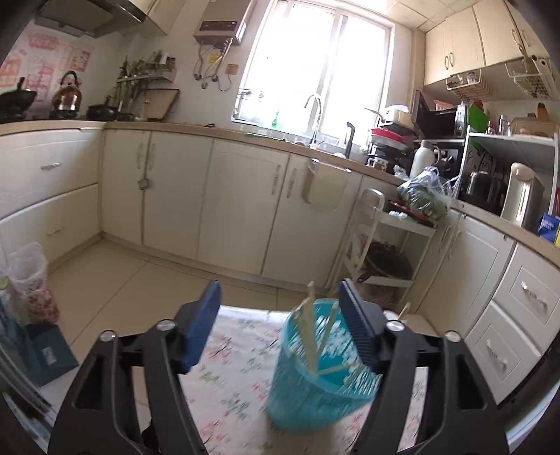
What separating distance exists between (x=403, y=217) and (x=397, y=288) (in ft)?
1.495

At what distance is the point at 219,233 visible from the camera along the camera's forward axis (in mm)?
1087

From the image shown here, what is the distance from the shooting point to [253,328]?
360 mm

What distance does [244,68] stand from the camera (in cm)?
125.6

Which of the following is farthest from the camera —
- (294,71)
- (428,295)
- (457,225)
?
(294,71)

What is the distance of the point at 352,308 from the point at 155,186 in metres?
1.166

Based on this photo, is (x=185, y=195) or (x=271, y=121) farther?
(x=271, y=121)

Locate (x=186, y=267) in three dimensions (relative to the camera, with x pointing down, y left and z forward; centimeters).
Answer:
(23.2, 53.5, 115.8)

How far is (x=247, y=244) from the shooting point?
1.106m

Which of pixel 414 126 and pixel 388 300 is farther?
pixel 414 126

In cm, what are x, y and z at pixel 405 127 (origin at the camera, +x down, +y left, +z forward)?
(-66.3, -83.6, 113.5)

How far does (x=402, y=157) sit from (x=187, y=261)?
1.494 m

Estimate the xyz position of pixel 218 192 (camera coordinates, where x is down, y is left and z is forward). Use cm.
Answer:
(-17.2, 29.1, 101.7)

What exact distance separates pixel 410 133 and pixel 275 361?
1.517 metres

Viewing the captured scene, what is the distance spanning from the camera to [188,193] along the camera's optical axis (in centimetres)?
101.6

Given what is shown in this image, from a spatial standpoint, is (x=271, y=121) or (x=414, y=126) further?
(x=271, y=121)

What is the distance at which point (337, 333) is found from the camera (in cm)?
24.4

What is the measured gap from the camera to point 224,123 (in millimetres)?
1391

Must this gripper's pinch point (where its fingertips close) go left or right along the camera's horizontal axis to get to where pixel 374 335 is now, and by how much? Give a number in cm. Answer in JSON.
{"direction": "right", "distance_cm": 3.8}

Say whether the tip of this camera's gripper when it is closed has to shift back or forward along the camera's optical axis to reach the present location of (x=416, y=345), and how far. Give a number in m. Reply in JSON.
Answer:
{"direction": "back", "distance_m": 0.069}

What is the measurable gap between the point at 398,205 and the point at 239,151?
76.0cm

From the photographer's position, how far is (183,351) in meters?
0.065

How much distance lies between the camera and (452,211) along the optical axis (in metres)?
0.724

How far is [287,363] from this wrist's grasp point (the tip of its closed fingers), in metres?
0.085

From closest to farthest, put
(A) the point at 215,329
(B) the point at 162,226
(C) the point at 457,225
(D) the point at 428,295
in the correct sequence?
(A) the point at 215,329, (C) the point at 457,225, (D) the point at 428,295, (B) the point at 162,226

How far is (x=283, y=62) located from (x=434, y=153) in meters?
1.250

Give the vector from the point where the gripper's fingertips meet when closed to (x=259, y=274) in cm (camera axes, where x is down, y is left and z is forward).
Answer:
(22.2, 10.5, 103.6)
